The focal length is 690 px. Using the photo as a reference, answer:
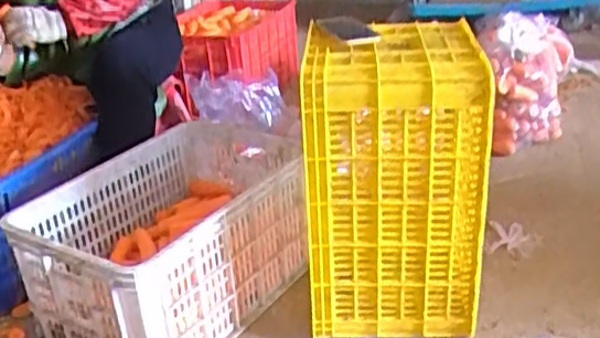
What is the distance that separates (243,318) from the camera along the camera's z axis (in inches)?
51.52

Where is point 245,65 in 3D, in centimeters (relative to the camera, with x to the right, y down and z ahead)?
(-14.5, -27.5, 183.2)

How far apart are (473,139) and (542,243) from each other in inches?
18.91

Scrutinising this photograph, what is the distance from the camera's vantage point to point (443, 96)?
103.9 centimetres

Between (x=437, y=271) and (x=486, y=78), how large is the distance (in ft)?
1.185

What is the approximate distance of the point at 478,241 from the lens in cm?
117.3

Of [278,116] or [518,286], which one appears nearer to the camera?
[518,286]

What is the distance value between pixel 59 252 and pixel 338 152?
497 millimetres

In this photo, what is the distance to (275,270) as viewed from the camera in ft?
4.567

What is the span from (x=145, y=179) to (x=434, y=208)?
0.661 metres

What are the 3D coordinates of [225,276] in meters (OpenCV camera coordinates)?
(-0.135, 0.195, 1.248)

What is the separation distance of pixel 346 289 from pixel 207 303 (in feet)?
0.824

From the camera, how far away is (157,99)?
5.601 feet

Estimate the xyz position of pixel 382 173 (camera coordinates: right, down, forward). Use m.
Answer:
(0.131, 0.008, 1.091)

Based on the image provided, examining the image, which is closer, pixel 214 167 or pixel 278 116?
pixel 214 167

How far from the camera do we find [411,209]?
1.119m

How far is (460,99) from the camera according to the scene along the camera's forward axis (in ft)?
3.501

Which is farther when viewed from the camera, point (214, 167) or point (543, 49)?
point (543, 49)

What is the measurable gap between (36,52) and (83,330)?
3.115 ft

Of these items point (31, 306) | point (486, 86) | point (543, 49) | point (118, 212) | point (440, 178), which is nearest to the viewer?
point (486, 86)

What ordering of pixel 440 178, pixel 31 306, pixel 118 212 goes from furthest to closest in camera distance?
pixel 118 212, pixel 31 306, pixel 440 178

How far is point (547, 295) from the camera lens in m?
1.291

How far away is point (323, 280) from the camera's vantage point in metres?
1.194
